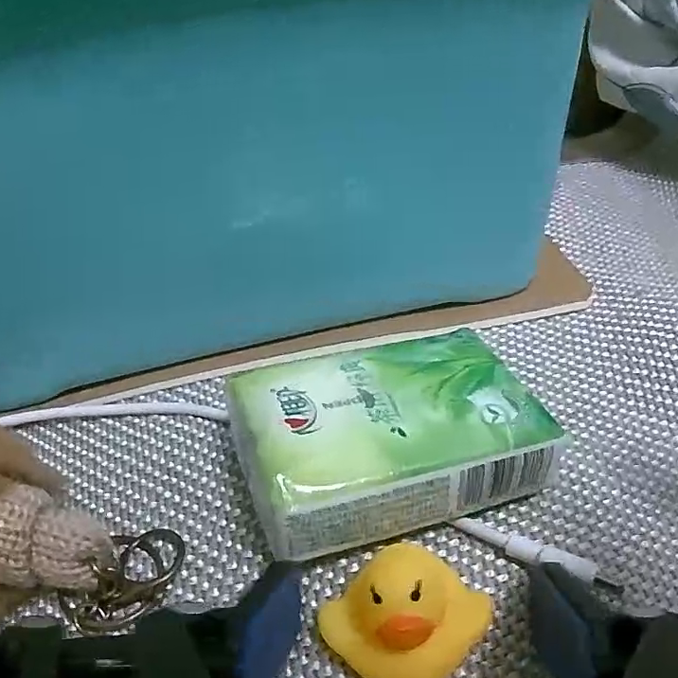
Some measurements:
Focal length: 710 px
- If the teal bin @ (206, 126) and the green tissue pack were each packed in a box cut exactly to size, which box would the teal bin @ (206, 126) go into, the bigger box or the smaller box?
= the bigger box
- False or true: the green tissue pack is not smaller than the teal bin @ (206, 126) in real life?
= false
